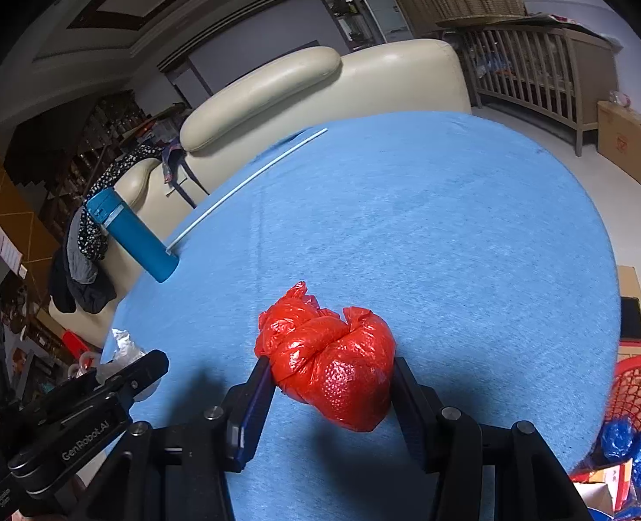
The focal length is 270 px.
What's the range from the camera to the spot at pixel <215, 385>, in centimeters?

The spot at pixel <215, 385> sits about 22.1 centimeters away.

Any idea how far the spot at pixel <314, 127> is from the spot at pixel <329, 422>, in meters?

Around 0.726 meters.

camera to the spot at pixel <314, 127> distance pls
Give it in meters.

It's about 0.692 meters away.

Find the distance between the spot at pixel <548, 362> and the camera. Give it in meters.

0.112 meters, roughly.

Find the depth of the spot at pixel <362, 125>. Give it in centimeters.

Looks like 56.3 centimeters.

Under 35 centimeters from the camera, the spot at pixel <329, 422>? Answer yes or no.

yes

